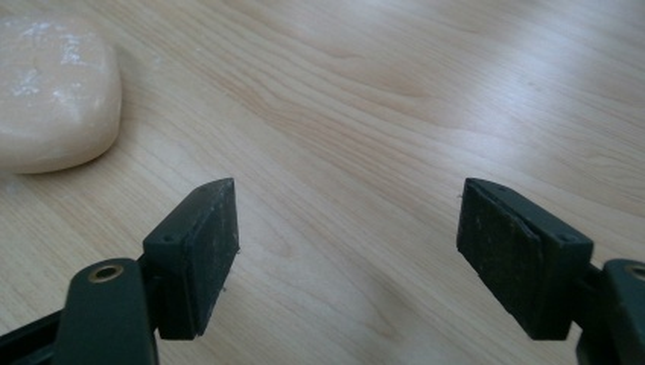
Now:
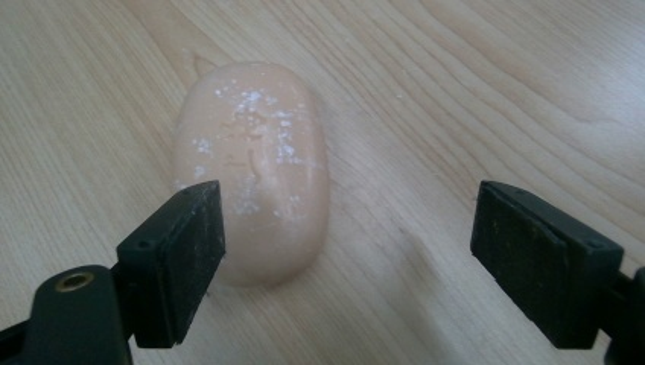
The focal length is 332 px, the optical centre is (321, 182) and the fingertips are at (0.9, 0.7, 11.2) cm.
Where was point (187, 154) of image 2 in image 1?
out of view
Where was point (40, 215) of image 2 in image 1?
out of view
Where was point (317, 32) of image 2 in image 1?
[128, 14]
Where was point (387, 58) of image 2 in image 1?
[188, 28]
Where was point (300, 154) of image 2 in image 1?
[85, 59]
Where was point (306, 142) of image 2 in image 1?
[93, 54]
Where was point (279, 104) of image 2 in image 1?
[68, 30]
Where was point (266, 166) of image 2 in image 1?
[50, 65]
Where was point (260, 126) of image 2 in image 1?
[48, 43]
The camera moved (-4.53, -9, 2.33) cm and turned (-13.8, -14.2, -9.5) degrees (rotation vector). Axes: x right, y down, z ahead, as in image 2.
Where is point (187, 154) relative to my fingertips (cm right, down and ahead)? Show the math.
Same point in image 1: out of view, so can't triangulate
Depth ~ 11.9 cm
Right of the camera = (x - centre x) * depth / focal length = (187 - 321) * 11.9 / 332 = -4.8 cm
Down from the camera = (y - centre y) * depth / focal length = (154 - 182) * 11.9 / 332 = -1.0 cm
From the fingertips = (right, down, depth) - fingertips = (-4.8, -1.0, 11.9) - (0.9, 0.7, 11.2) = (-5.7, -1.7, 0.7) cm
Would closing now pinch that exact spot? no
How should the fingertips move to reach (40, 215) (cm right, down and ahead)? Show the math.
Same point in image 1: out of view, so can't triangulate
Depth ~ 13.8 cm
Right of the camera = (x - centre x) * depth / focal length = (40 - 321) * 13.8 / 332 = -11.7 cm
Down from the camera = (y - centre y) * depth / focal length = (215 - 182) * 13.8 / 332 = 1.4 cm
From the fingertips = (right, down, depth) - fingertips = (-11.7, 1.4, 13.8) - (0.9, 0.7, 11.2) = (-12.6, 0.7, 2.6) cm
Would closing now pinch that exact spot? no
